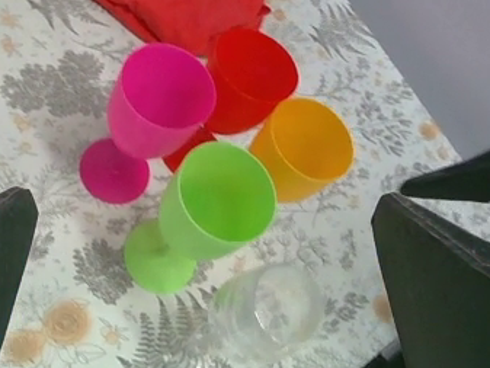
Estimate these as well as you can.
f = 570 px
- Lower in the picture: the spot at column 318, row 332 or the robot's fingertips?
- The spot at column 318, row 332
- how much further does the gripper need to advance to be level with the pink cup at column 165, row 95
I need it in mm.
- Approx. 272 mm
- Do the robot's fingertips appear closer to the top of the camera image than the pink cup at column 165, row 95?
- No
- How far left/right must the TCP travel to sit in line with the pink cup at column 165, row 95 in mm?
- Left by 37 mm
